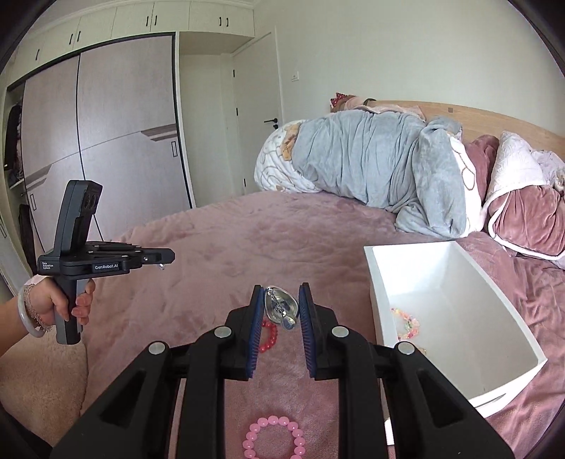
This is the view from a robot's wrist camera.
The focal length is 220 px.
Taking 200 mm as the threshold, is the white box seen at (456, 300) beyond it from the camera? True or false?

True

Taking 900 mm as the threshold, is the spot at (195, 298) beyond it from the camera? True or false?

False

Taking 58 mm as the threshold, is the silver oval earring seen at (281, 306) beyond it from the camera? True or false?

True

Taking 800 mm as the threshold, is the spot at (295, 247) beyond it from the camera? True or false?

False

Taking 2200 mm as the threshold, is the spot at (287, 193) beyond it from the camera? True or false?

False

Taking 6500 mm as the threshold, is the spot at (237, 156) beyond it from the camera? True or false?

False

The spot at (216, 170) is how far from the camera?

2525 mm.

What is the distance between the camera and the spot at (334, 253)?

Roughly 541 mm.

